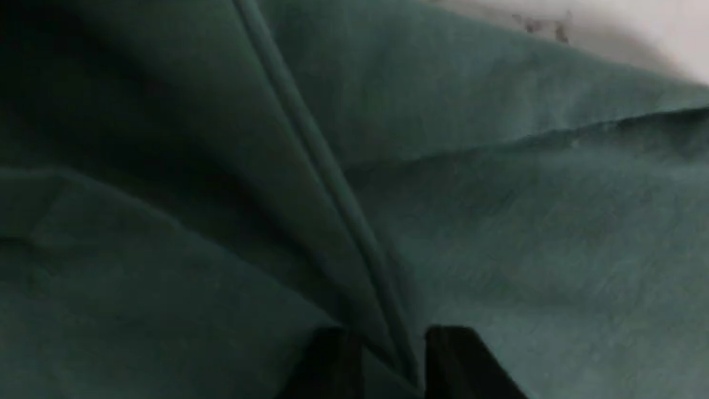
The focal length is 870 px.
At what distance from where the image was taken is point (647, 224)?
11.8 centimetres

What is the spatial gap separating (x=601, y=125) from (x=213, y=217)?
0.05 m

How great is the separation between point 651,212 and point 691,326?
0.055 feet

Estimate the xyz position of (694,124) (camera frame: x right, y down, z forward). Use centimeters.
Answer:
(4.5, -1.0, 11.4)

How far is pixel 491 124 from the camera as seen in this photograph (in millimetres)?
113

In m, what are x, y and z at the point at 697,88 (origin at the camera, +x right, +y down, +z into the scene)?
(0.044, -0.014, 0.112)

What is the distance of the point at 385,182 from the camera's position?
0.12 m

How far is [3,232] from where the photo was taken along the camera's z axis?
110 millimetres

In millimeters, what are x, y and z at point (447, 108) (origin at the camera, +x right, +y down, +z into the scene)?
(12, -12, 113)

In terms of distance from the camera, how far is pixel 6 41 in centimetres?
11.1

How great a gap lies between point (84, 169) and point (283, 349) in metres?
0.04

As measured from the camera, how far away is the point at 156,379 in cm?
11.2

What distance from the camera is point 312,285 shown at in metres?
0.12

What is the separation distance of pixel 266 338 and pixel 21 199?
3.5 centimetres

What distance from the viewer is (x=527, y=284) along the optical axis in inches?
4.67

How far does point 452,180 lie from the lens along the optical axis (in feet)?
0.38

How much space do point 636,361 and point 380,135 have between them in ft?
0.15

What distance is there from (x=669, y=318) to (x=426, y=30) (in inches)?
2.03
